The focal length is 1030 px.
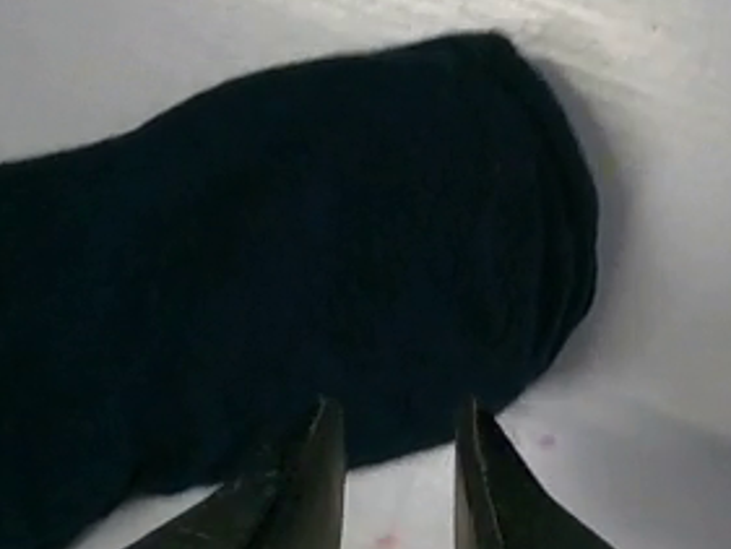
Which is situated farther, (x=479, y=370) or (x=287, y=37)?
(x=287, y=37)

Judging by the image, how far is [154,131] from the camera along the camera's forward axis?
21.3 centimetres

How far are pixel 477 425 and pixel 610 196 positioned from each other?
0.067m

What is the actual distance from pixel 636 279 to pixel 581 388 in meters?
0.023

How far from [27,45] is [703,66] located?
0.490 feet

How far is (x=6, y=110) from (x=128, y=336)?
66mm

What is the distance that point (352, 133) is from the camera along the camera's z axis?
0.626 feet

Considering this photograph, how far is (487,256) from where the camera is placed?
183mm

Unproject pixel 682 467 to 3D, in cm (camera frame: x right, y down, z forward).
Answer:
(5.9, 3.6, 18.5)

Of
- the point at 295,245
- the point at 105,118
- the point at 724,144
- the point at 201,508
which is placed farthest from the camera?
the point at 105,118

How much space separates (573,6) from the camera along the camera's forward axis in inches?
7.35

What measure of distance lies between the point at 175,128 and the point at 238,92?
0.016 meters

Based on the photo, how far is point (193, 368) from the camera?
21.1 cm

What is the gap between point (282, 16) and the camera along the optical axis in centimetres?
21.1

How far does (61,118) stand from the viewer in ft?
0.773

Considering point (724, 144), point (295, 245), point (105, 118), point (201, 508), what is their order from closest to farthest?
point (201, 508)
point (724, 144)
point (295, 245)
point (105, 118)

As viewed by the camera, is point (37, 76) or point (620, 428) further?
point (37, 76)

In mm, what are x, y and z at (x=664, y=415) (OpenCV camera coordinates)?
(55, 26, 185)

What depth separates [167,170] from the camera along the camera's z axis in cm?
21.0

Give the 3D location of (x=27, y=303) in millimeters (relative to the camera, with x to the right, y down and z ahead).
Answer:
(-73, 6, 227)

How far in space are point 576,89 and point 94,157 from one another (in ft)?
0.334

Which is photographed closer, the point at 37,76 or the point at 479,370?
the point at 479,370

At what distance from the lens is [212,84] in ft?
0.718
